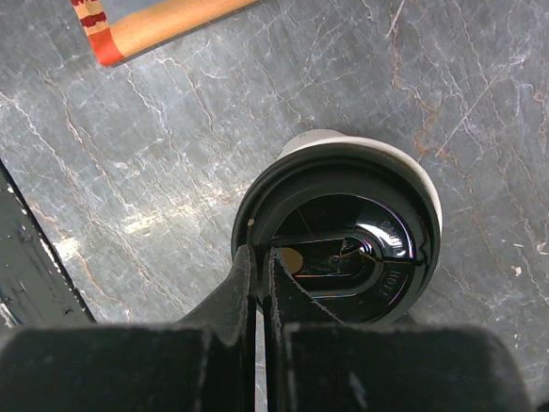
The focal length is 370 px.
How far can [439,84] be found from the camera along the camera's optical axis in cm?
24.9

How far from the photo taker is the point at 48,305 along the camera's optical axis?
0.31 m

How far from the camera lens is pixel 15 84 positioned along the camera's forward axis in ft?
0.82

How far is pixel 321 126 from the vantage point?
0.26 meters

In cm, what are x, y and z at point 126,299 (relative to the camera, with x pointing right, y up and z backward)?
(-12.6, -7.9, -31.0)

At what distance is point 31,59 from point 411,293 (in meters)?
0.28

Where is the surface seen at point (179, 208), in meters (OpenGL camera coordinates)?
(-0.073, -0.002, -0.282)

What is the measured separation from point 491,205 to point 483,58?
0.346 ft

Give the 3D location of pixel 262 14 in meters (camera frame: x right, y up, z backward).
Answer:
(-0.008, 0.123, -0.235)

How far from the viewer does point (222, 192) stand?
0.909 feet

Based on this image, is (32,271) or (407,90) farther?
(32,271)

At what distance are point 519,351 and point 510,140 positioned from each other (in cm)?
19.0

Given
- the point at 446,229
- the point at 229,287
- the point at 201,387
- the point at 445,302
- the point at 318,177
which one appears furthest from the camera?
the point at 445,302

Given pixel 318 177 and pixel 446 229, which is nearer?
pixel 318 177

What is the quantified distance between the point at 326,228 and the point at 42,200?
23.9 centimetres

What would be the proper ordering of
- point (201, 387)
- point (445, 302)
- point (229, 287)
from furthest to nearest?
point (445, 302) > point (229, 287) > point (201, 387)

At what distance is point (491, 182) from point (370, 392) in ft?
0.94

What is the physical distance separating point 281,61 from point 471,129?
0.14 metres

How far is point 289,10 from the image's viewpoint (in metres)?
0.23

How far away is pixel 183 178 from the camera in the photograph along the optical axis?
27.3 centimetres

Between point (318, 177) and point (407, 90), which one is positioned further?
point (407, 90)

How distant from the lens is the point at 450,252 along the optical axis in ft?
0.96

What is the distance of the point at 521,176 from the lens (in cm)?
27.0
